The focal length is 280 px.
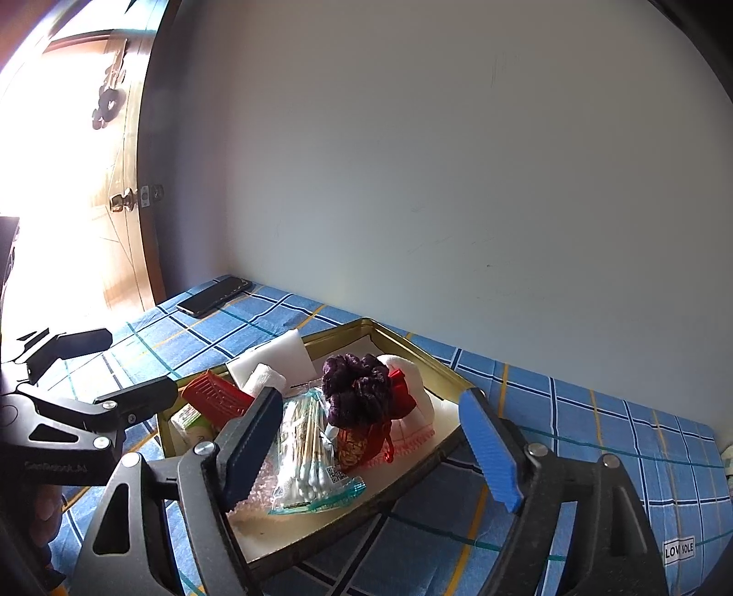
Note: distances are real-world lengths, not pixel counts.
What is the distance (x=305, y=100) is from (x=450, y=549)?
1.959ft

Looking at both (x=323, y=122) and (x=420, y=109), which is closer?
(x=420, y=109)

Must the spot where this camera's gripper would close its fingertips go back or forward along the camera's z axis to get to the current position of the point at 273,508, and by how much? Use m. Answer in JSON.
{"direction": "forward", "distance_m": 0.022}

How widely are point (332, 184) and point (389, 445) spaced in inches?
14.39

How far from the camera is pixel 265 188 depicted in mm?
465

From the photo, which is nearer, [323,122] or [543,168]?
[543,168]

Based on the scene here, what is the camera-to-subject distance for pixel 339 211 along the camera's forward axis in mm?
413

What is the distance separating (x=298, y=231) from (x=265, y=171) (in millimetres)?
139

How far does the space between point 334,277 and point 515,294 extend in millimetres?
287

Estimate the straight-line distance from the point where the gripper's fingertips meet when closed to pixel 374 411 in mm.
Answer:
78

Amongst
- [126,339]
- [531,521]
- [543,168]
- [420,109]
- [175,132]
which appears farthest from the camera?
[175,132]

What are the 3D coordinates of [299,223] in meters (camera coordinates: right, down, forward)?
(-0.120, -0.157, 0.461)

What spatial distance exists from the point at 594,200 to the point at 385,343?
32.9 centimetres

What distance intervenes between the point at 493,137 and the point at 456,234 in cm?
13.8

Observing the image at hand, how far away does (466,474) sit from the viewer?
0.236 m

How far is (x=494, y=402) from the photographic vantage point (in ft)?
1.063

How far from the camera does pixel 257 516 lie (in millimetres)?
169

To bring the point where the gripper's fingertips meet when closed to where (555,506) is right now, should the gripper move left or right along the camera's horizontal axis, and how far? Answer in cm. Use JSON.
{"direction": "right", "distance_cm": 4.5}

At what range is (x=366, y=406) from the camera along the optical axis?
0.199 metres

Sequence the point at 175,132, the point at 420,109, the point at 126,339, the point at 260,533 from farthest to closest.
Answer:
the point at 175,132 > the point at 126,339 > the point at 420,109 > the point at 260,533

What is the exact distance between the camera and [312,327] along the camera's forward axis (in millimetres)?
438

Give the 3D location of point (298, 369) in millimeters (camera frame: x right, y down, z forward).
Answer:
(-74, 57, 283)

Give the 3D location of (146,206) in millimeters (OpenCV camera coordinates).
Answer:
(-602, -289, 544)

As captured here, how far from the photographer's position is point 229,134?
0.452 meters

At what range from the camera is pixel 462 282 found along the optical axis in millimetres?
366

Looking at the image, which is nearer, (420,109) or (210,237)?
(420,109)

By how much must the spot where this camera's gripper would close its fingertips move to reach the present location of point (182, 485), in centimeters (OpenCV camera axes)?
(-5.0, 0.9, -7.7)
